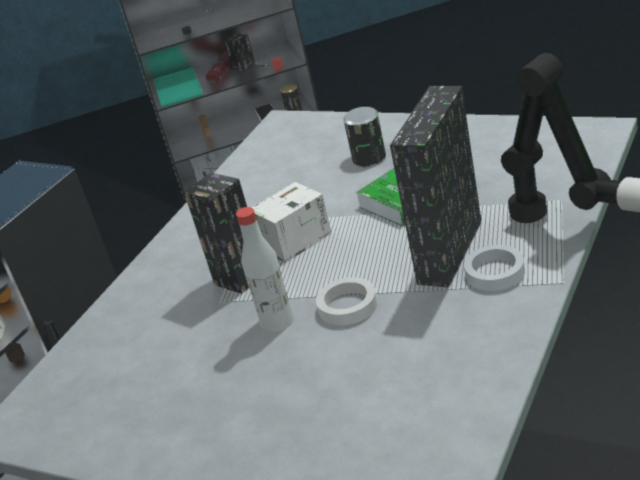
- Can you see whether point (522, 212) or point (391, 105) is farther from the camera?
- point (391, 105)
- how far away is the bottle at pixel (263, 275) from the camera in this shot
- 171 cm
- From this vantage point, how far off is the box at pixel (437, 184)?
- 169 cm
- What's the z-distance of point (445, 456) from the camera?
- 145 cm
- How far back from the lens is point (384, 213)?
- 199 cm
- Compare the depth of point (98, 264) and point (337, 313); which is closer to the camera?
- point (337, 313)
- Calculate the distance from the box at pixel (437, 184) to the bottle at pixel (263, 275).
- 33 cm
